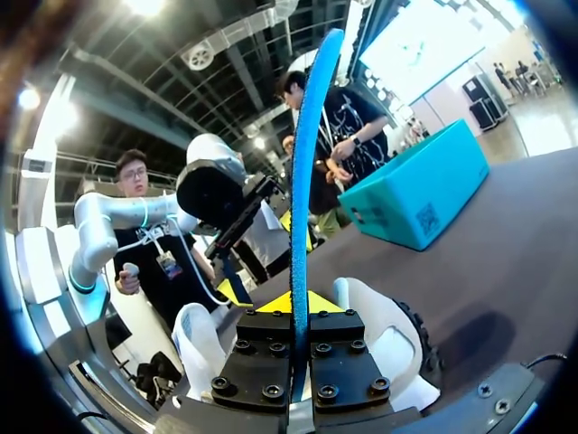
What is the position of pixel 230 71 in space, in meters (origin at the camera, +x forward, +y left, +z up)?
(3.675, 1.916, 4.056)

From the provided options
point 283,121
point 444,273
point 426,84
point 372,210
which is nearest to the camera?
point 444,273

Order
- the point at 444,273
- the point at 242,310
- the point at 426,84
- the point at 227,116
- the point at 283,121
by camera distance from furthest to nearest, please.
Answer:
the point at 283,121
the point at 227,116
the point at 426,84
the point at 242,310
the point at 444,273

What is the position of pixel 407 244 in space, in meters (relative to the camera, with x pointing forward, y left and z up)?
(0.315, -0.198, -0.041)

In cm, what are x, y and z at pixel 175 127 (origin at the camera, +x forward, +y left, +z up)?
(419.9, 373.0, 281.8)

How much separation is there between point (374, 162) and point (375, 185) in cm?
63.2

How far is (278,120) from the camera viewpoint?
238.61 inches

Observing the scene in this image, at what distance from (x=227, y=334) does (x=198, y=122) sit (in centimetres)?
610.6

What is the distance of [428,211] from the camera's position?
26.8 centimetres

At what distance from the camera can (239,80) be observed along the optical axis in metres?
4.15

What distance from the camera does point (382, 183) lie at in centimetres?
27.8

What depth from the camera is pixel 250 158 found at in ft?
21.78

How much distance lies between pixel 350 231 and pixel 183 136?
6.08m

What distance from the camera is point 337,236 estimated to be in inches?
31.53

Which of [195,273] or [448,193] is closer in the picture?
[448,193]

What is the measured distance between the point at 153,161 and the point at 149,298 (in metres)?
6.10

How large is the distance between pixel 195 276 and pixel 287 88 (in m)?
1.08

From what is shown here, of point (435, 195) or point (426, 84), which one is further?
point (426, 84)

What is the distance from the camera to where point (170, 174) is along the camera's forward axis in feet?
17.39

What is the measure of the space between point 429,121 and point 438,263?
6.12m

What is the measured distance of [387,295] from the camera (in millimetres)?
244

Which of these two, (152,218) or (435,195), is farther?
(152,218)

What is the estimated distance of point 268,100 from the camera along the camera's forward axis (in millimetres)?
5358
